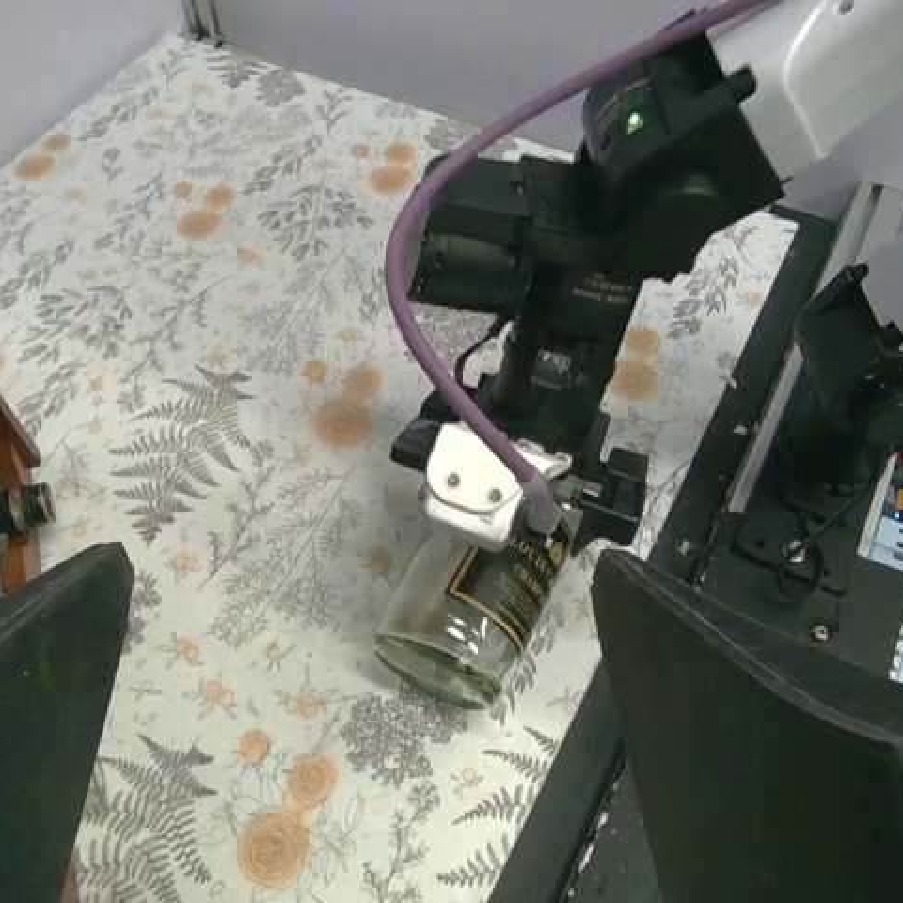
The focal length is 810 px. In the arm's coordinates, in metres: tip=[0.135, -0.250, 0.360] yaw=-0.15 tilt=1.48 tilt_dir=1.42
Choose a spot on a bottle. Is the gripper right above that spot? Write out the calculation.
Bottle: pixel (469, 597)
Where the gripper would land: (403, 866)
Error right in the image ≈ 0.038 m
Error up in the image ≈ 0.115 m
Image right, in the arm's axes = (cos(yaw), sin(yaw)) = (cos(-0.15), sin(-0.15)) = (0.989, -0.149)
Image up, in the arm's axes = (-sin(yaw), cos(yaw)) = (0.149, 0.989)
Move = error right × image right + error up × image up = 0.038 × (0.989, -0.149) + 0.115 × (0.149, 0.989) = (0.055, 0.108) m
Target = tip + move = (0.135, -0.250) + (0.055, 0.108) = (0.190, -0.142) m
Distance to move = √(0.055² + 0.108²) = 0.121 m
Lined up (within 0.02 m)? 0.121 ≥ 0.02, so no
